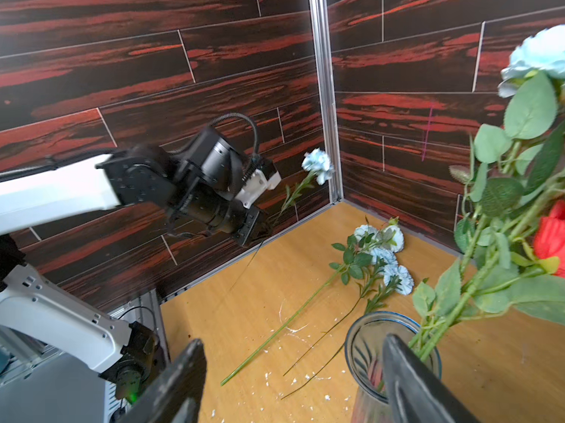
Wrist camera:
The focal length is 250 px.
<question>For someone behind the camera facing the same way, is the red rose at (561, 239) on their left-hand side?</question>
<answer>no</answer>
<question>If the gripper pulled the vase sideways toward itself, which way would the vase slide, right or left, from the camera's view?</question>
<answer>left</answer>
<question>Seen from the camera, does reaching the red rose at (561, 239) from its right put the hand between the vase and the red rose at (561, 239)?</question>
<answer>no</answer>
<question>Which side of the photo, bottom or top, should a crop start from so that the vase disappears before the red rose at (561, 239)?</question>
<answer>bottom</answer>
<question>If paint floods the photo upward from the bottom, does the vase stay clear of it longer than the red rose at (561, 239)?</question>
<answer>no</answer>
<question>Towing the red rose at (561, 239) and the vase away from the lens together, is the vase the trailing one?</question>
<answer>no</answer>
